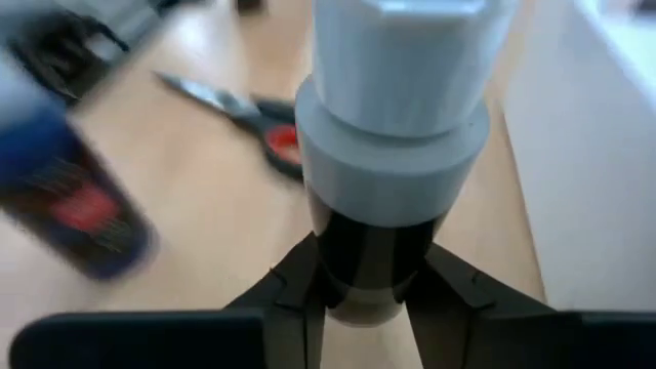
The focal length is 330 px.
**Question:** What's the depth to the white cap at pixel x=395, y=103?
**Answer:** From the viewpoint of this photo, the white cap at pixel x=395, y=103 is 1.8 in away.

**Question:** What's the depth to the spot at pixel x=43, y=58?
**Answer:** From the viewpoint of this photo, the spot at pixel x=43, y=58 is 7.8 in away.

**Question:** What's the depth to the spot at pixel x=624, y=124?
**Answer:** From the viewpoint of this photo, the spot at pixel x=624, y=124 is 3.8 in away.

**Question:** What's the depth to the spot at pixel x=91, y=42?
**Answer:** From the viewpoint of this photo, the spot at pixel x=91, y=42 is 9.3 in away.

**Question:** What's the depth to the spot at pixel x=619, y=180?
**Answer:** From the viewpoint of this photo, the spot at pixel x=619, y=180 is 3.9 in away.

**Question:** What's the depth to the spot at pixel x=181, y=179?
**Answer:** From the viewpoint of this photo, the spot at pixel x=181, y=179 is 7.5 in away.

